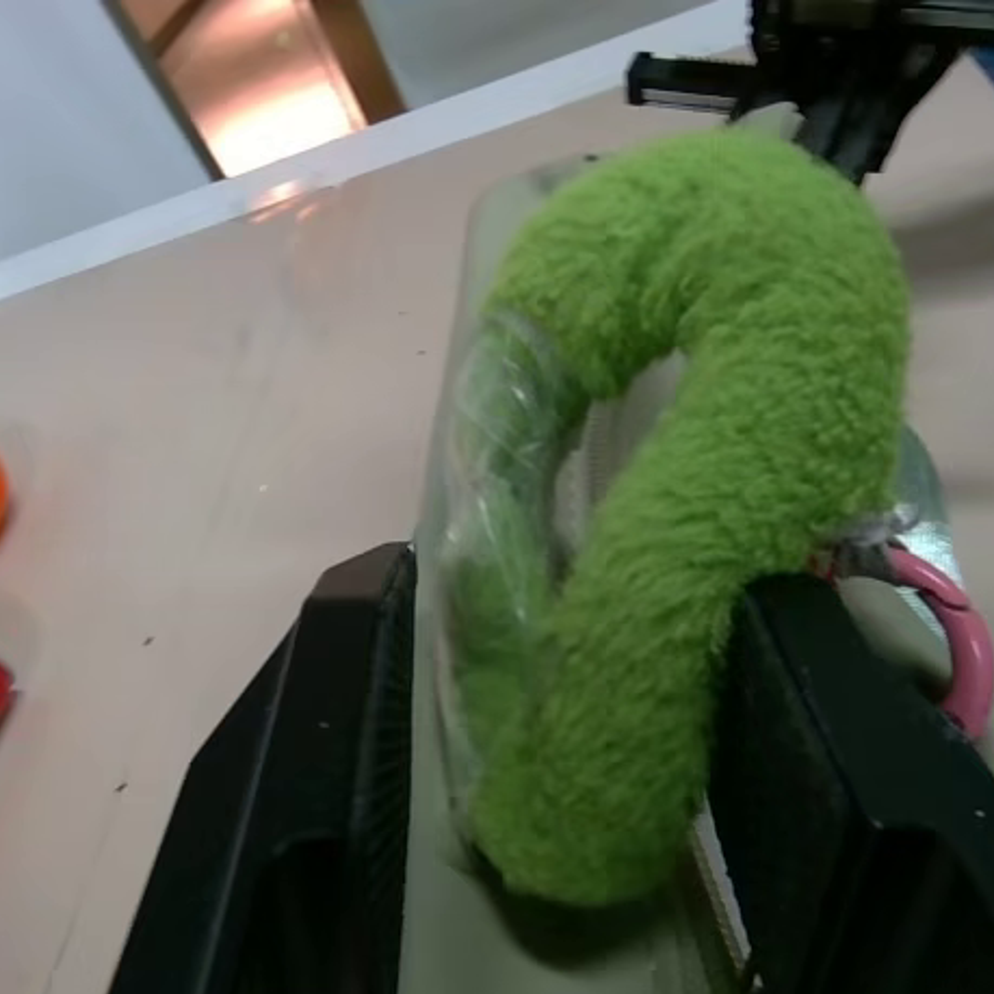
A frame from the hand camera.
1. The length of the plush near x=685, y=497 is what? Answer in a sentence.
I make the plush near x=685, y=497 about 0.071 metres.
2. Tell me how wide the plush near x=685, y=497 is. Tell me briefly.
About 0.033 metres across.
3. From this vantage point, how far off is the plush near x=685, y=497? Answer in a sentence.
I'd estimate 0.075 metres.
